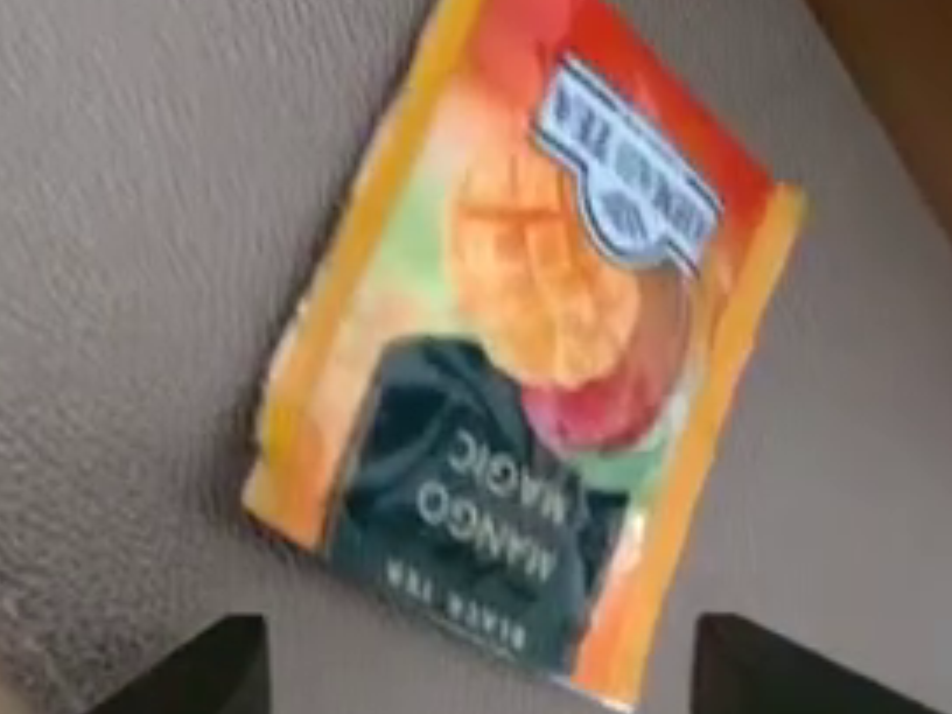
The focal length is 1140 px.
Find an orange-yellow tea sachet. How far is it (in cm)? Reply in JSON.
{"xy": [509, 358], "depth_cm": 13.2}
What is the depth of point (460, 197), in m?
0.126
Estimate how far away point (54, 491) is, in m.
0.105
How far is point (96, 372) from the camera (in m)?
0.107
